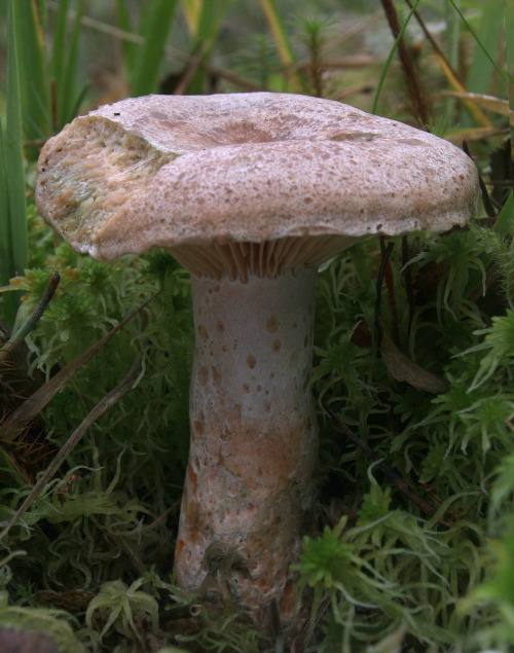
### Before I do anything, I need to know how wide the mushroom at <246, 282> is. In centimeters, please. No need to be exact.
7 centimeters.

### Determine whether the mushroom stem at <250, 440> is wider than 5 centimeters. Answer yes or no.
No.

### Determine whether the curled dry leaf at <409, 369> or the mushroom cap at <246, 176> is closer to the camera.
The mushroom cap.

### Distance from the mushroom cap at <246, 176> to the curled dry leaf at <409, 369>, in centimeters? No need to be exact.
6 centimeters.

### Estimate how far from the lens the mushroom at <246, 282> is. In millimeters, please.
171 millimeters.

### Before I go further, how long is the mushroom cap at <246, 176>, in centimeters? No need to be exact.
7 centimeters.

